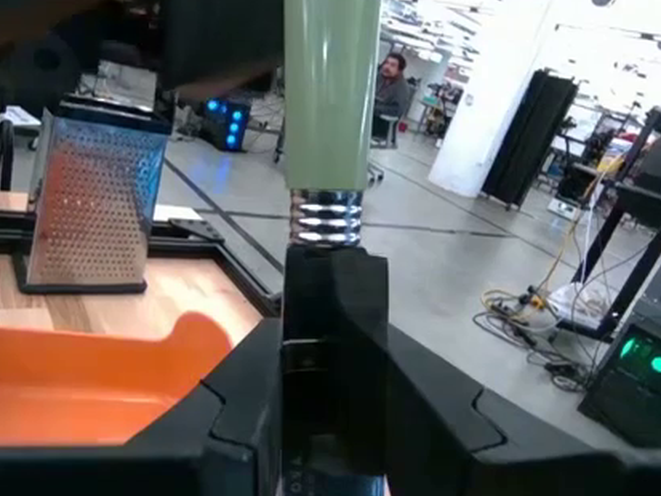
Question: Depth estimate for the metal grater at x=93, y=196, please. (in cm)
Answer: The metal grater at x=93, y=196 sits about 47.9cm away.

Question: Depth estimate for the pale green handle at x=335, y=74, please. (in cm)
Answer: The pale green handle at x=335, y=74 sits about 8.1cm away.

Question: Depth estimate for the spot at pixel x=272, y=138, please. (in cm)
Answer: The spot at pixel x=272, y=138 sits about 525.7cm away.

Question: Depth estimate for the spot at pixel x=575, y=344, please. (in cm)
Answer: The spot at pixel x=575, y=344 sits about 320.0cm away.

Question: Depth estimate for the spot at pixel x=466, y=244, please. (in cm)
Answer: The spot at pixel x=466, y=244 sits about 460.9cm away.

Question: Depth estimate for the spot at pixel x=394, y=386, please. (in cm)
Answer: The spot at pixel x=394, y=386 sits about 8.5cm away.

